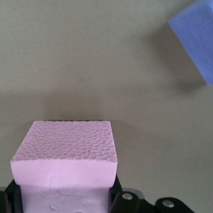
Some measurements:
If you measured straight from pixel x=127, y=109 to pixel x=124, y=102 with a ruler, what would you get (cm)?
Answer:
0.7cm
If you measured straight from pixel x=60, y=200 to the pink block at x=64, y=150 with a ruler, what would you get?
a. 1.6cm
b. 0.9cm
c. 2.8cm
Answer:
c
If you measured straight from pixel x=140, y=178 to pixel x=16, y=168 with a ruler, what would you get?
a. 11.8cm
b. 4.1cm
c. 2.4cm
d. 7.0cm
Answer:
a
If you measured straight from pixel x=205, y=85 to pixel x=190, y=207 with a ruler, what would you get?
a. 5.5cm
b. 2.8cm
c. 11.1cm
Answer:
c
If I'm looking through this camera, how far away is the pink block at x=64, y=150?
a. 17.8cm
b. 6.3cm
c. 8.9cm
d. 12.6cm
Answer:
d
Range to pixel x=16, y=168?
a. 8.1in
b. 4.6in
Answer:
b
